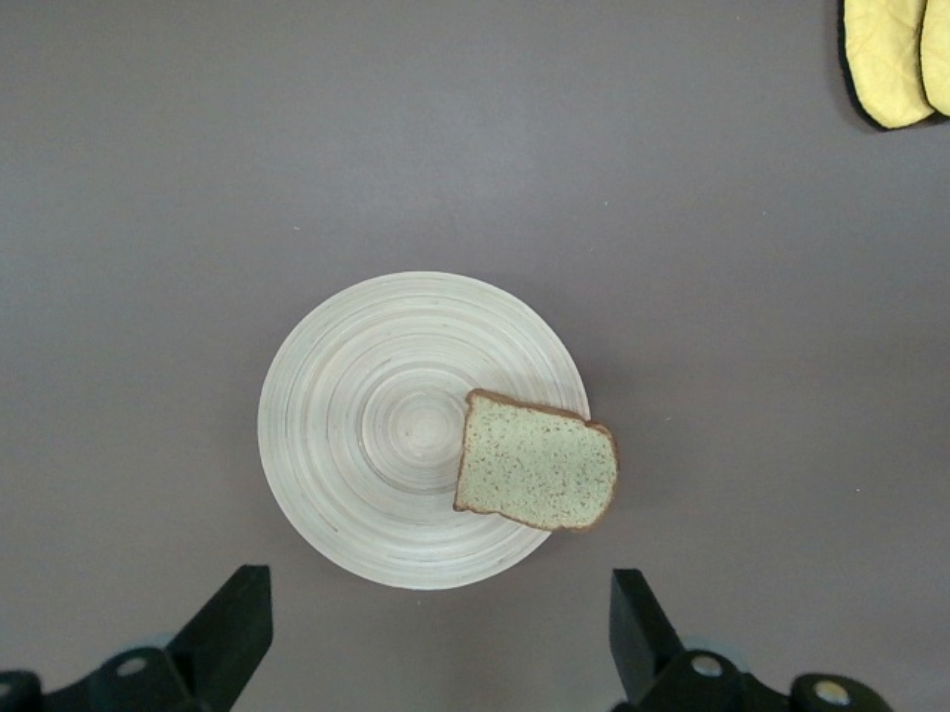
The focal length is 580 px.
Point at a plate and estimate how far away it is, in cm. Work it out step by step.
Pixel: (361, 416)
Edges: (364, 577), (468, 277)
Size in the image = √((468 − 364)² + (577 − 277)²) = 318 px
Physical size ≈ 30.2 cm
Distance from the camera = focal length × physical size ÷ size in the image = 580 × 30.2 ÷ 318 = 55.1 cm
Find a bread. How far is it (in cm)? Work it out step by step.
Pixel: (539, 466)
Edges: (462, 448), (614, 482)
Size in the image = √((614 − 462)² + (482 − 448)²) = 156 px
Physical size ≈ 13.8 cm
Distance from the camera = focal length × physical size ÷ size in the image = 580 × 13.8 ÷ 156 = 51.3 cm
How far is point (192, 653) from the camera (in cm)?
11.3
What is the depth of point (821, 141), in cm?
51.1
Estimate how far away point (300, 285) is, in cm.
53.1
